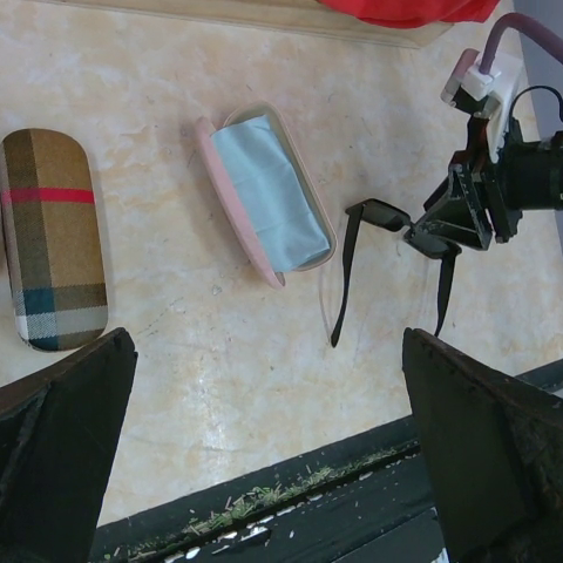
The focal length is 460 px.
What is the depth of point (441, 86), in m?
0.608
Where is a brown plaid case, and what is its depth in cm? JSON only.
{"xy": [53, 245], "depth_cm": 31.1}
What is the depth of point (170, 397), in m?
0.377
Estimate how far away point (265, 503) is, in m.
0.424
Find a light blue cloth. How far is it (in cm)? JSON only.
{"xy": [258, 167], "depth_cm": 42.2}
